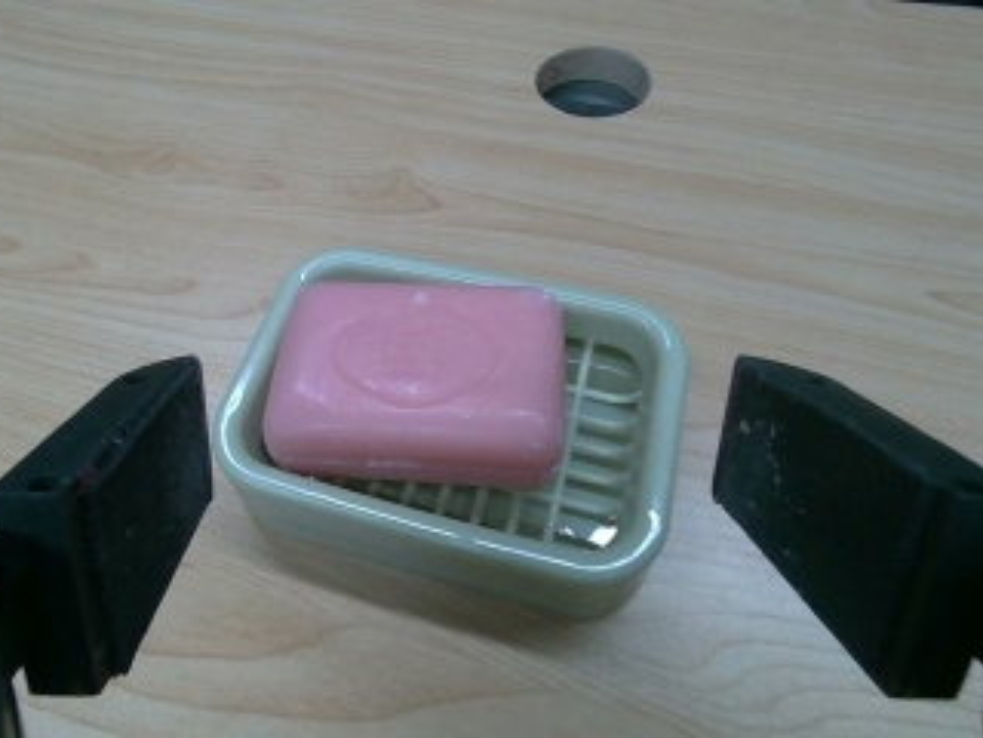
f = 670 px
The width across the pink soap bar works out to 54 mm.
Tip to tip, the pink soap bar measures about 76 mm.
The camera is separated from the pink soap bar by 170 mm.
